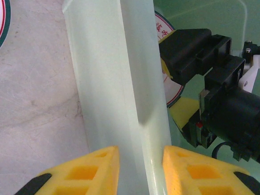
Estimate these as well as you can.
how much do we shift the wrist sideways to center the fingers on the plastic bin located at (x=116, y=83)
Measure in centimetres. Left: 2.0 centimetres.
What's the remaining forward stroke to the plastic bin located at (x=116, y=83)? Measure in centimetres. 6.4 centimetres.
